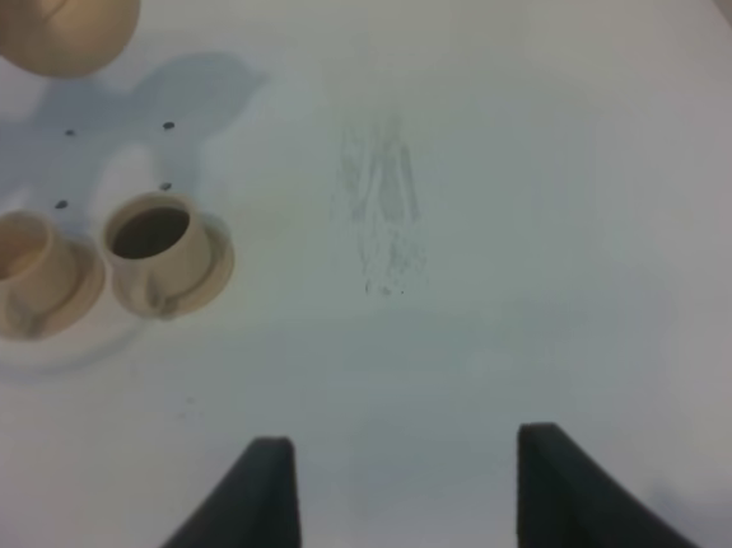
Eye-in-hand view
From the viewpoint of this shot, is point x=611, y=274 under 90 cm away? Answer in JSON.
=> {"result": true}
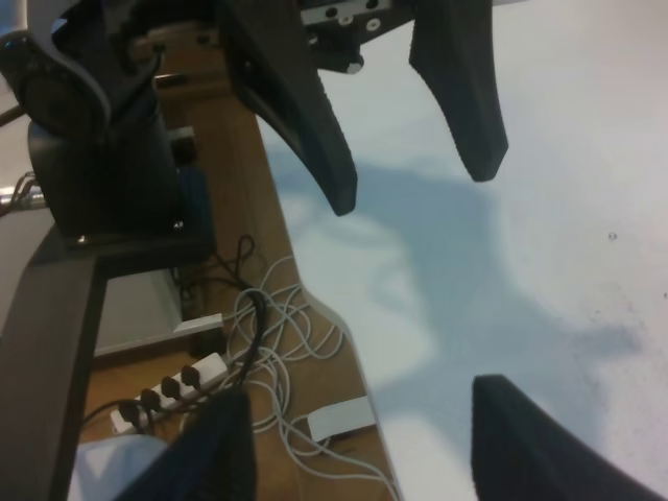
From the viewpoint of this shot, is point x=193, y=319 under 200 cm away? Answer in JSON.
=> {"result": true}
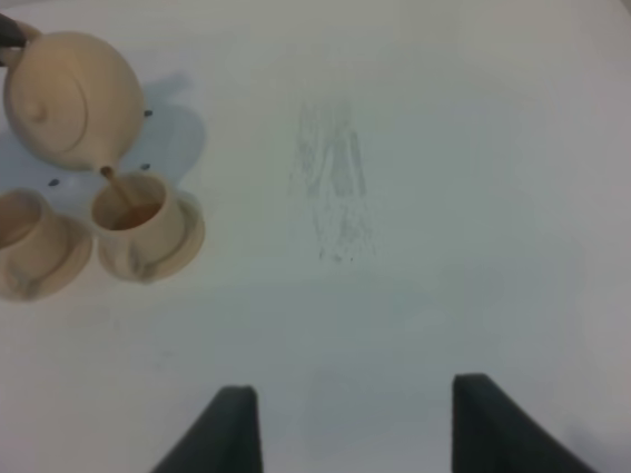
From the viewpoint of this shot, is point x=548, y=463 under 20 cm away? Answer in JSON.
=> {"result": true}
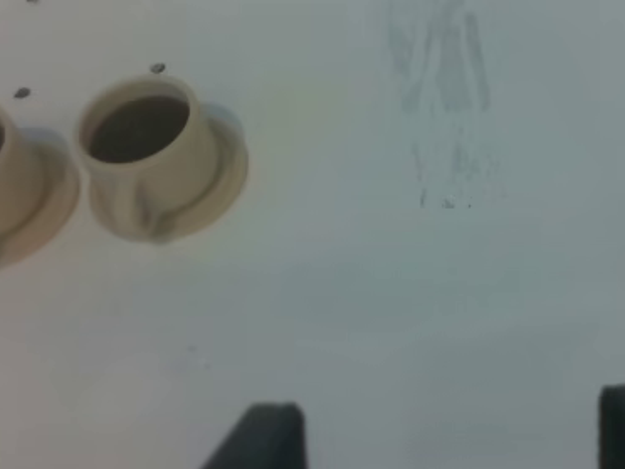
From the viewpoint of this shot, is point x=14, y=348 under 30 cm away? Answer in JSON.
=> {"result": false}
